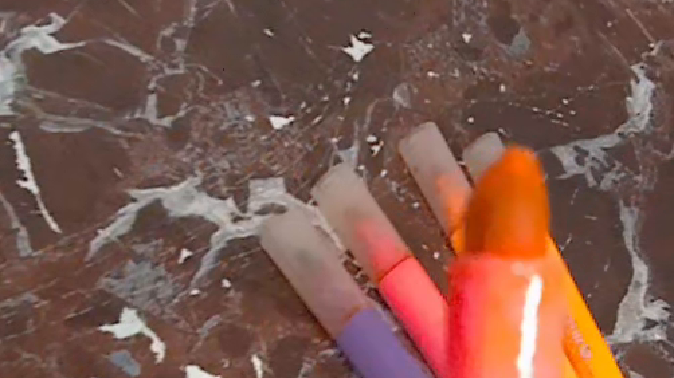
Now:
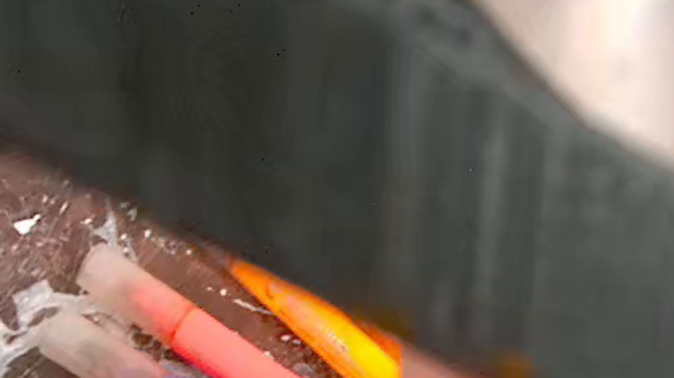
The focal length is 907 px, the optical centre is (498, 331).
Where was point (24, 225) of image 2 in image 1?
[278, 122]
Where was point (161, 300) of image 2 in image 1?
[383, 238]
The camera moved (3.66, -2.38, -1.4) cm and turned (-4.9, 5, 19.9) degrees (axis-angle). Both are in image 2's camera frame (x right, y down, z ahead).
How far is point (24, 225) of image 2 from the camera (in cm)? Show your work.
Match in image 1: (278, 122)
Lens distortion: small, but non-square pixels can throw off triangulation
Estimated depth ≈ 29.9 cm
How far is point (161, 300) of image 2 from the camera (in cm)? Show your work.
Match in image 1: (383, 238)
Lens distortion: small
With the camera's turn undone = (383, 238) rotated by (4.9, -5, -19.9) degrees = (262, 218)
Disparity in x = 262 - 161 = 101 px
Pixels from centre = 262 - 498 = -236 px
Depth = (focal length × move right - pixels from centre × move ahead) / disparity = (907 × 3.66 - (-236) × (-1.4)) / 101 = (3319.62 - 330.4) / 101 = 2989.22 / 101 = 29.6 cm
